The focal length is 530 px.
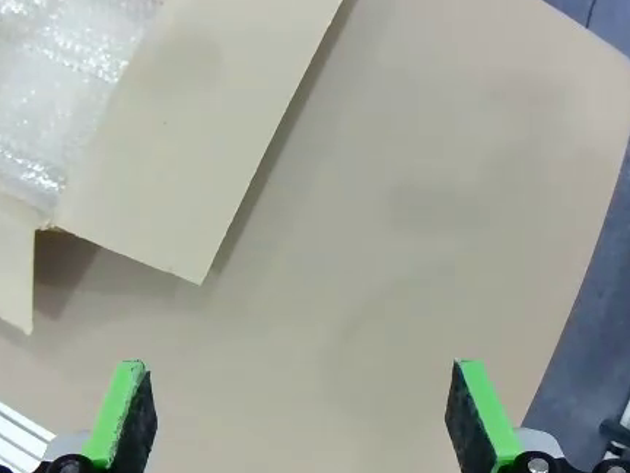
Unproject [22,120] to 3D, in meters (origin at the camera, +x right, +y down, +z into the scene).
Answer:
(-0.271, -0.107, 0.428)

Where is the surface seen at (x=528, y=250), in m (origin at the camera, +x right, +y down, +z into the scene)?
(0.202, 0.013, 0.471)

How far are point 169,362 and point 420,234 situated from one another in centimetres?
25.0

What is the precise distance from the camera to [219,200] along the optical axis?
41.0cm

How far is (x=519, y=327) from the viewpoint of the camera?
468mm

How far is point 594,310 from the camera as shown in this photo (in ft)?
4.671

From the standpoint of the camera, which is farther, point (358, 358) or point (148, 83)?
point (358, 358)

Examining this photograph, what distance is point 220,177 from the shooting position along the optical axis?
0.407 meters

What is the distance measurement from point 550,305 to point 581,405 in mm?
1191

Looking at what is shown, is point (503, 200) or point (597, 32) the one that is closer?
point (503, 200)

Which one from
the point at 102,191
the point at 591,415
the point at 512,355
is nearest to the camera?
the point at 102,191

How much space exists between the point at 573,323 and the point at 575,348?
7.6cm

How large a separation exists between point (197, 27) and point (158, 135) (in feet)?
0.286

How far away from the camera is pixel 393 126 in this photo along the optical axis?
0.465 meters

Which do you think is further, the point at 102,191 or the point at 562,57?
the point at 562,57

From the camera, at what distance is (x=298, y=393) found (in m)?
0.451

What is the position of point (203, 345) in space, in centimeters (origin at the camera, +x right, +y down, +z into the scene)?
(-9.8, 9.4, 44.6)

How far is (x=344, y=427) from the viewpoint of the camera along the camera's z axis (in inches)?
17.82

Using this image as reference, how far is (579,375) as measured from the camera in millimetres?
1413

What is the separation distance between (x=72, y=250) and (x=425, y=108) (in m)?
0.346

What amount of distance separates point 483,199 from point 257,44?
0.801 ft

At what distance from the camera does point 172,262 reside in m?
0.401

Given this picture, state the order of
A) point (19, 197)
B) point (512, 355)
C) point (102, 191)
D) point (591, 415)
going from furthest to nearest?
point (591, 415)
point (512, 355)
point (19, 197)
point (102, 191)
